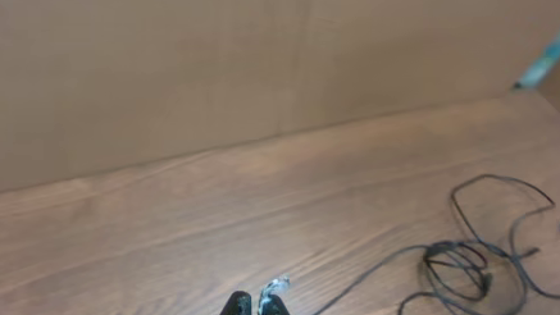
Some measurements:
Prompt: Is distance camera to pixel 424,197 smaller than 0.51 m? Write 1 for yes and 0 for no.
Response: 0

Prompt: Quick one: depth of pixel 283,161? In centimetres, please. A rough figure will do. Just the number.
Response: 81

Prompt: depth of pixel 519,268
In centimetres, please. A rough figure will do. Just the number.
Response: 75

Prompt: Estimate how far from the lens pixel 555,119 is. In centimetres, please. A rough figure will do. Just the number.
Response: 105

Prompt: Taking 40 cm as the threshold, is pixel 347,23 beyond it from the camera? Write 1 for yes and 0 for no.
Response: 1

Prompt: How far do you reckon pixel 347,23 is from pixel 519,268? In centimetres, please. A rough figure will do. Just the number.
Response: 52

